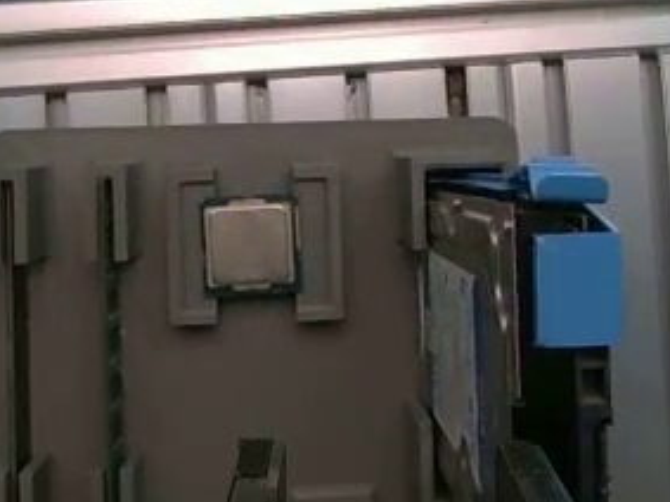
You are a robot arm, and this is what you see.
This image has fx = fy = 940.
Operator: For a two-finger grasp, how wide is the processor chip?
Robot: 3.4 cm
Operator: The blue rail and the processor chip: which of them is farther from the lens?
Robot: the processor chip
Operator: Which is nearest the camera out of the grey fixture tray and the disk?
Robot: the disk
